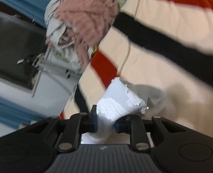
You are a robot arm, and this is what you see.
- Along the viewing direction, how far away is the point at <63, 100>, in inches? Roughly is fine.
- 74 in.
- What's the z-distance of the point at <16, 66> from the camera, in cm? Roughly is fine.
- Somewhere near 154 cm.
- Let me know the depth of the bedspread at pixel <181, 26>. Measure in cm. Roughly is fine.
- It's about 28 cm away.
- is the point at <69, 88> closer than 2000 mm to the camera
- yes
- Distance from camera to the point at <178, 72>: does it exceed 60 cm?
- no
